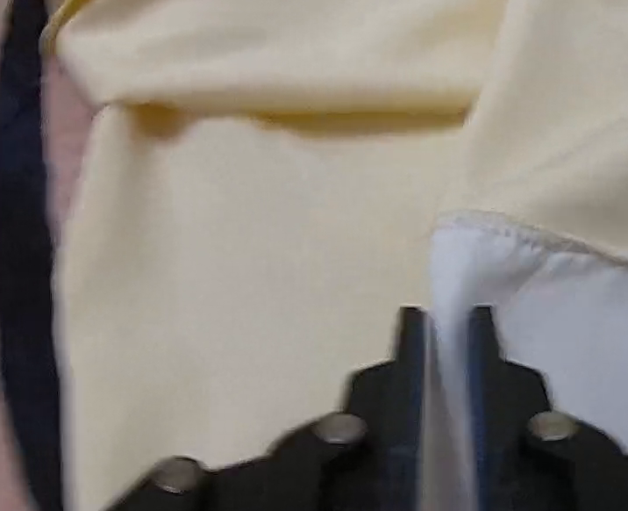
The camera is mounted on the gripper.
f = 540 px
Prompt: From the camera, how far is the surface at 391,121? Measure in mm.
Response: ~194 millimeters.

Prompt: Give an estimate of the distance between the surface at 491,361 and the surface at 153,347. Measure in mm.
Response: ~99 millimeters.

Prompt: Find the depth of the surface at 153,347. Measure in mm.
Response: ~155 millimeters.

Prompt: Can you tell how far the surface at 617,372 is from the camera? Measure in mm.
Response: ~130 millimeters.

Prompt: Depth reading at the surface at 70,322? Measure in mm.
Response: ~157 millimeters.

Prompt: Depth reading at the surface at 363,236? Measure in mm.
Response: ~171 millimeters.

Prompt: How far is the surface at 70,322 away from the surface at 363,236? Measure in mm.
Response: ~99 millimeters.

Prompt: camera to the surface at 523,453 longer than camera to the surface at 491,361? True or false?
Response: False.

